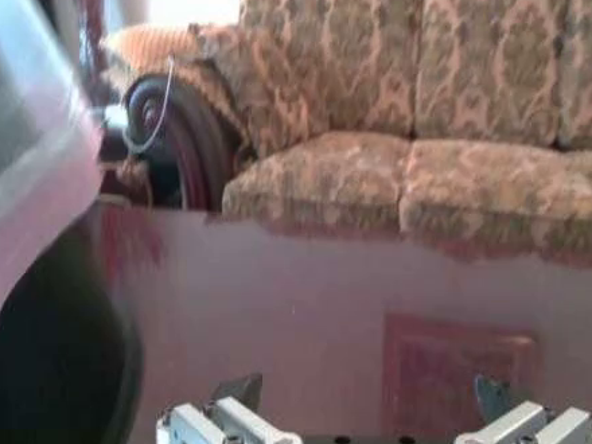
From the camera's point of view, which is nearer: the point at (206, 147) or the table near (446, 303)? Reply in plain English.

the table near (446, 303)

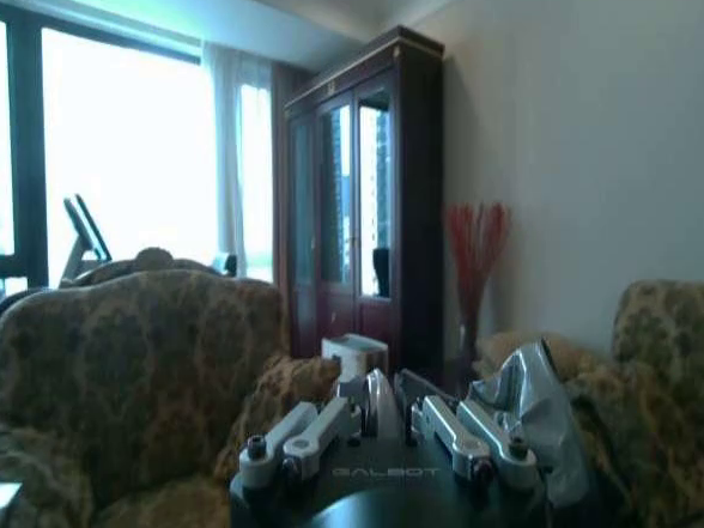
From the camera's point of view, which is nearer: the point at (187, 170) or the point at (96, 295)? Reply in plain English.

the point at (96, 295)

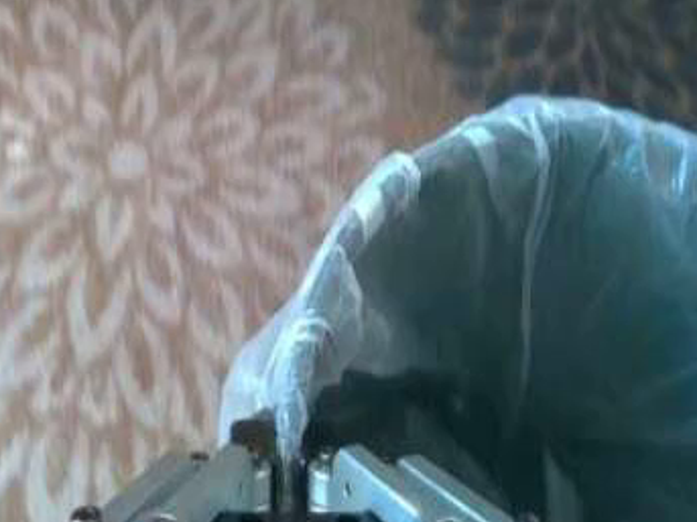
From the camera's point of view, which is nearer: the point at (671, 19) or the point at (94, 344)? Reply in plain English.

the point at (94, 344)

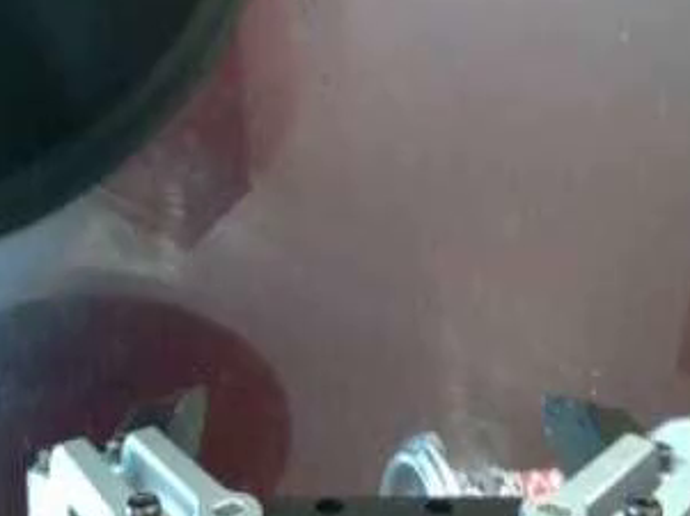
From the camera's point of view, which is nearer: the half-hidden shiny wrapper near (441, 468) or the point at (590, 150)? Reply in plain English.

the half-hidden shiny wrapper near (441, 468)

